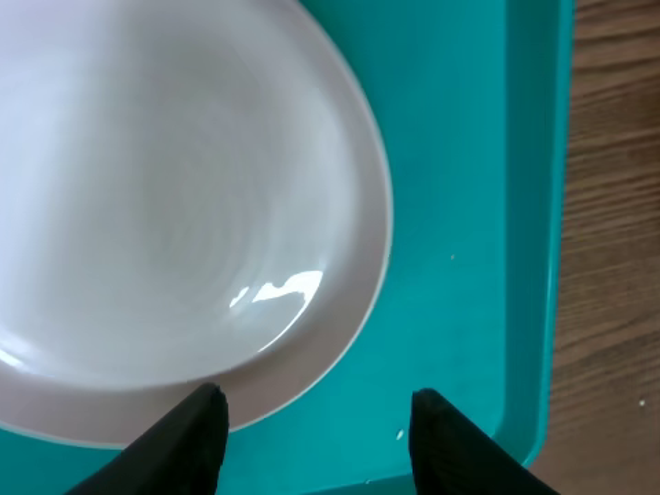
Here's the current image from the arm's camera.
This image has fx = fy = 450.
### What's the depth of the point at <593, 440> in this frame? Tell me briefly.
Estimated at 248 mm.

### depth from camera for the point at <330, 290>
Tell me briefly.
Looks like 173 mm.

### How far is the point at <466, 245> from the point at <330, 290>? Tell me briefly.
Around 58 mm.

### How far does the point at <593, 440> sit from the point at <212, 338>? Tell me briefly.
Somewhere around 217 mm.

